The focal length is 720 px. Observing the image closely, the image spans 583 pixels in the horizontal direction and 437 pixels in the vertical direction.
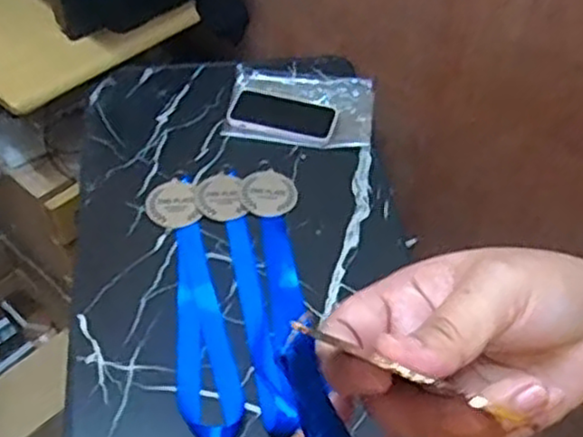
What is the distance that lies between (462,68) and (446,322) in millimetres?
855

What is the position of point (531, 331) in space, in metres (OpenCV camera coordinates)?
(0.089, 0.042, 0.264)

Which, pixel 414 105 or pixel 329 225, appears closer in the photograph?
pixel 329 225

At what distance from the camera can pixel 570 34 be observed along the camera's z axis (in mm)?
897

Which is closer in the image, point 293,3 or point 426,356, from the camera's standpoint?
point 426,356

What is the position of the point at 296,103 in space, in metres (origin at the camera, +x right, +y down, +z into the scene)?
(0.007, -0.168, 1.061)

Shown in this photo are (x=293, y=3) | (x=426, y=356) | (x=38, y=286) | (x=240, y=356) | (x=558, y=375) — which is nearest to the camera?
(x=426, y=356)

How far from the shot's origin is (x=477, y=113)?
1075mm

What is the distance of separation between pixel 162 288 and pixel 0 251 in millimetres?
832

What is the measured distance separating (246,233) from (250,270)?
5.9 centimetres

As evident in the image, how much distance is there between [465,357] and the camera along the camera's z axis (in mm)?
252

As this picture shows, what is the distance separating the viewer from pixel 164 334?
796 millimetres

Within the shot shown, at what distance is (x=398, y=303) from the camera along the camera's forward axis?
0.280 m

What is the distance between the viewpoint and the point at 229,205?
36.71 inches

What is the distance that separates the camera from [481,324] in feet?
0.843

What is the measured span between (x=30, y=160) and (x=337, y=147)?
0.537 metres

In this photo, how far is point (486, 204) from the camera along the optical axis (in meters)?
1.149

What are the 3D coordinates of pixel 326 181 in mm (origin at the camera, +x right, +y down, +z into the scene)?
(47, -49, 964)

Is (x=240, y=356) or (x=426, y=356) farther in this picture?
(x=240, y=356)

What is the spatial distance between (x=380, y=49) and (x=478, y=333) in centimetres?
92.1

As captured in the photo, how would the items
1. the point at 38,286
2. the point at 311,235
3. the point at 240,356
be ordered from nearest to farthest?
the point at 240,356 < the point at 311,235 < the point at 38,286

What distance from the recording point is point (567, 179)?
40.73 inches

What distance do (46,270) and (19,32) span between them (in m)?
0.461
